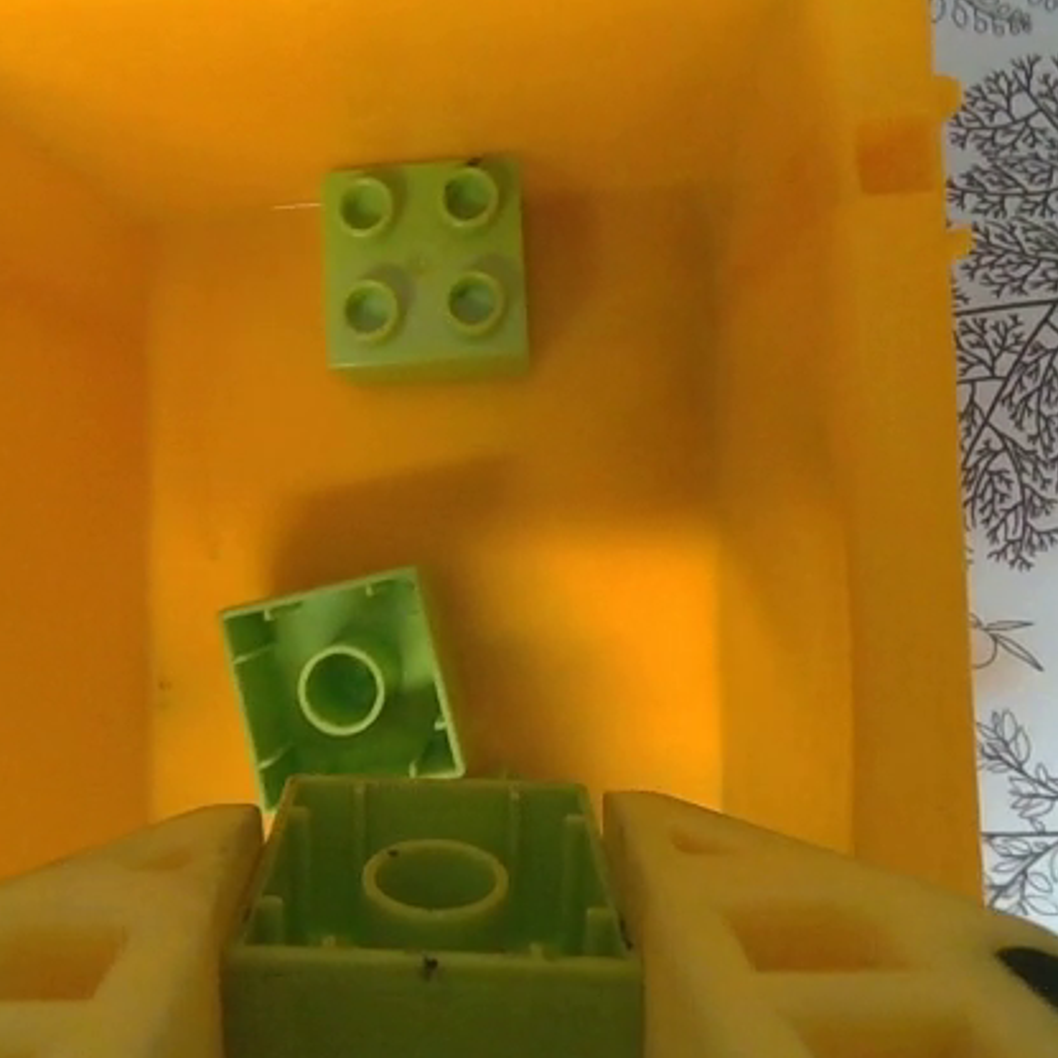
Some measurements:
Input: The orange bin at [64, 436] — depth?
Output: The orange bin at [64, 436] is at a depth of 149 mm.
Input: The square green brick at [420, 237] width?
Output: In reality, the square green brick at [420, 237] is 31 mm wide.
